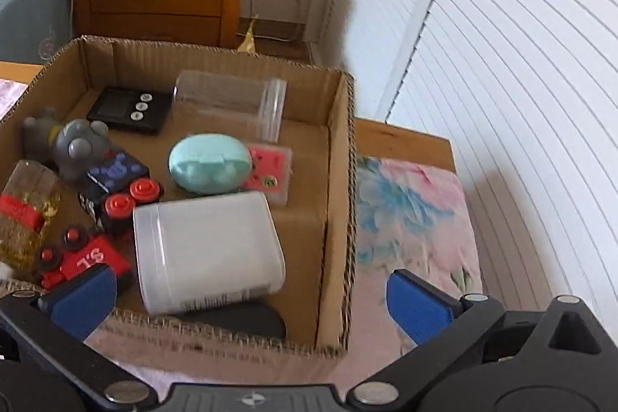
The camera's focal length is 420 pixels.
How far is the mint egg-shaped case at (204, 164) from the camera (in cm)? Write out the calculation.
Physical size ≈ 6.1 cm
Edge pixels: (168, 164), (252, 164)
Size in the image = 252 - 168 = 84 px
Depth = focal length · physical size / size in the image = 420 · 6.1 / 84 = 30.5 cm
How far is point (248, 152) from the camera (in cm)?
31.7
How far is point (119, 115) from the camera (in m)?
0.356
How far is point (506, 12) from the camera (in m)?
0.425
